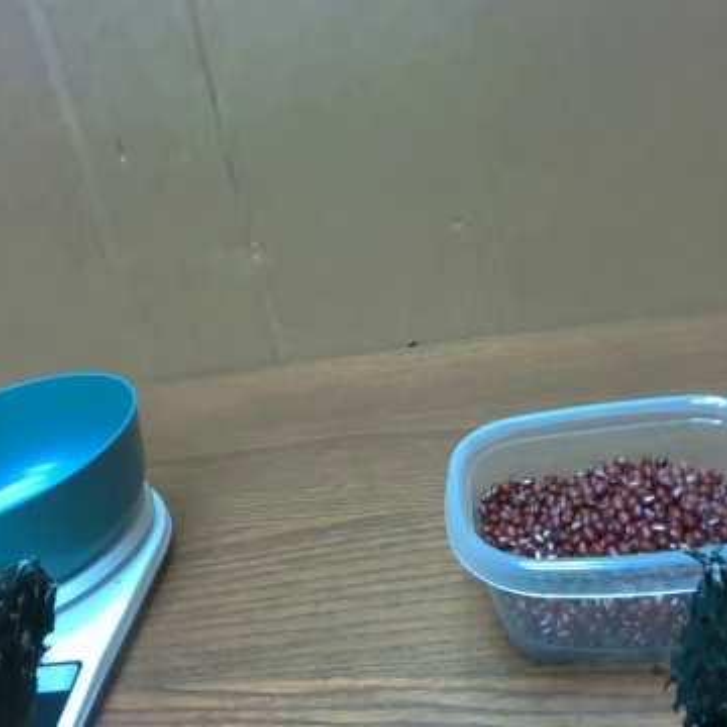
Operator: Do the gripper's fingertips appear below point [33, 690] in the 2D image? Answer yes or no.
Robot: no
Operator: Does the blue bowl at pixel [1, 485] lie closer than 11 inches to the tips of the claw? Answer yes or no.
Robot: no
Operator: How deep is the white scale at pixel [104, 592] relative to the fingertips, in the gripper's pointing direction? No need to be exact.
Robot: 8 inches
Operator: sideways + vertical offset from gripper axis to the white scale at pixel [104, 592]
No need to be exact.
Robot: left 6 inches, down 8 inches
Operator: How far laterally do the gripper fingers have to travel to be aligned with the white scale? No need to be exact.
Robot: left 6 inches
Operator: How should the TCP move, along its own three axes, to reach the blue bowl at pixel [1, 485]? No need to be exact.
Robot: left 10 inches, down 7 inches, forward 11 inches
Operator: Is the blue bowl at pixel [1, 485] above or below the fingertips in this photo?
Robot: above
